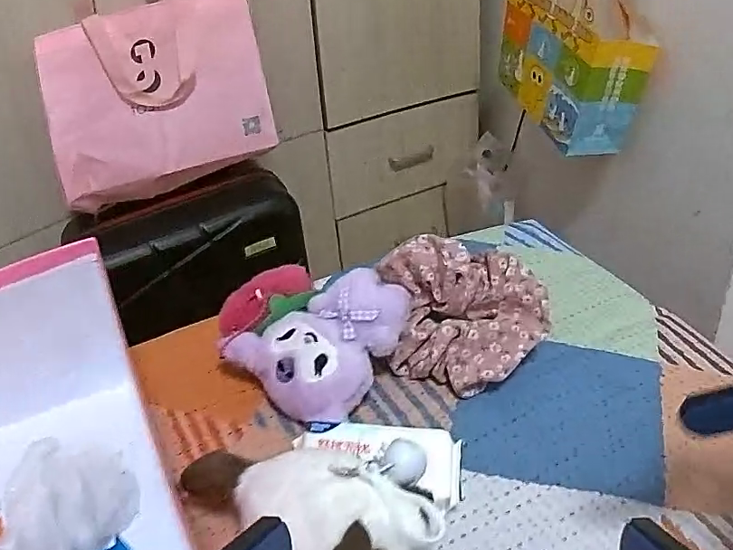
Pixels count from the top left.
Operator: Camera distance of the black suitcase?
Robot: 83.5 cm
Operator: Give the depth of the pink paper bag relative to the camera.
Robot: 79.0 cm
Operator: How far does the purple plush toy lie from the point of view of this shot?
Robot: 37.2 cm
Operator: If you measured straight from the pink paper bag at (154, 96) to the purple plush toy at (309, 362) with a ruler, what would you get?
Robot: 63.8 cm
